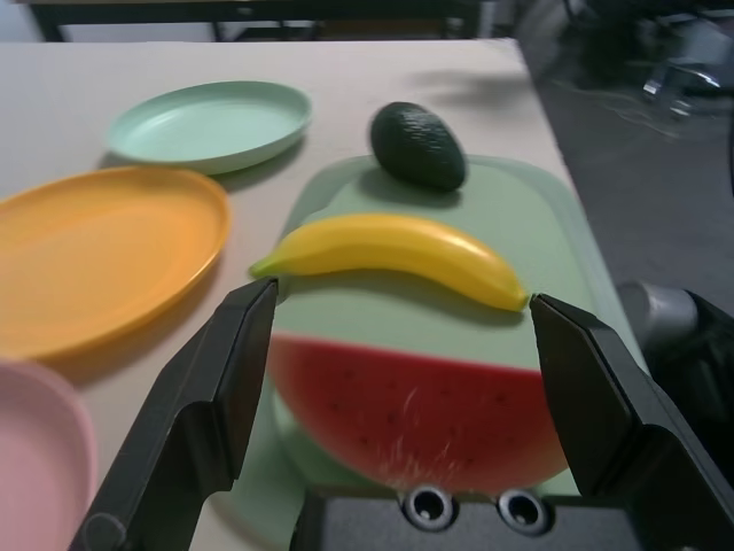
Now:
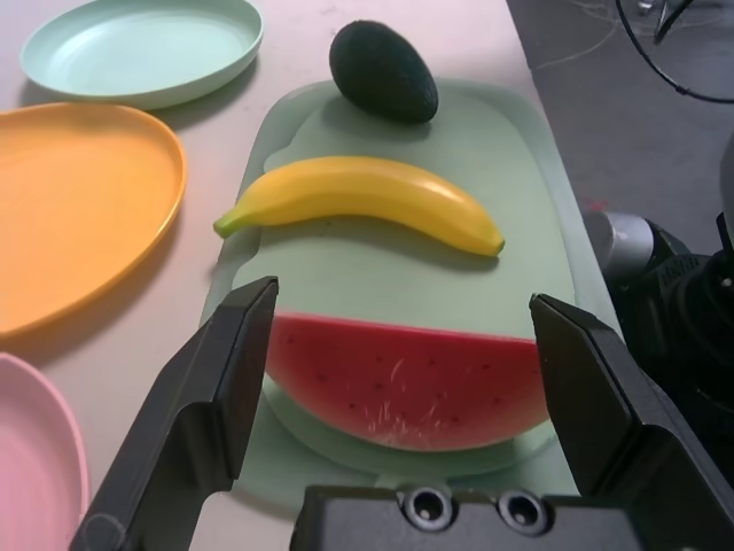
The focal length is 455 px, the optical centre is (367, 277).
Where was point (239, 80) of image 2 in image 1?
[286, 154]
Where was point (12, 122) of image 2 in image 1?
[88, 181]
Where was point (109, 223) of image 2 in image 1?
[155, 266]
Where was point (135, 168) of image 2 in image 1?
[186, 221]
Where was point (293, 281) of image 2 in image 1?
[316, 321]
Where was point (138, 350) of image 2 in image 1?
hidden
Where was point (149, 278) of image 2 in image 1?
[184, 317]
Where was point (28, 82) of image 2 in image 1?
[109, 151]
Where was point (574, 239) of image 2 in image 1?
[601, 299]
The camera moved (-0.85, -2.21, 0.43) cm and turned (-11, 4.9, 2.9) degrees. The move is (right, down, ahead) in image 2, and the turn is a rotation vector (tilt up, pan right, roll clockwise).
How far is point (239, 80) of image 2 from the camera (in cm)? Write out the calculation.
In image 1: (286, 154)
Lens distortion: small
Corrected for the turn = (286, 154) rotated by (11, -4.9, -2.9) degrees = (228, 56)
Parallax in y = 56 - 80 = -24 px
Pixels from centre = 56 - 277 = -221 px
Depth = (focal length × move down - pixels from centre × move ahead) / parallax = (455 × (-2.21) - (-221) × 0.43) / (-24) = (-1005.55 - (-95.03)) / (-24) = -910.52 / (-24) = 37.9 cm
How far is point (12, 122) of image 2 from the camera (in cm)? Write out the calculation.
In image 1: (88, 181)
Lens distortion: small
Corrected for the turn = (88, 181) rotated by (11, -4.9, -2.9) degrees = (4, 93)
Parallax in y = 93 - 122 = -29 px
Pixels from centre = 93 - 277 = -184 px
Depth = (focal length × move down - pixels from centre × move ahead) / parallax = (455 × (-2.21) - (-184) × 0.43) / (-29) = (-1005.55 - (-79.12)) / (-29) = -926.43 / (-29) = 31.9 cm
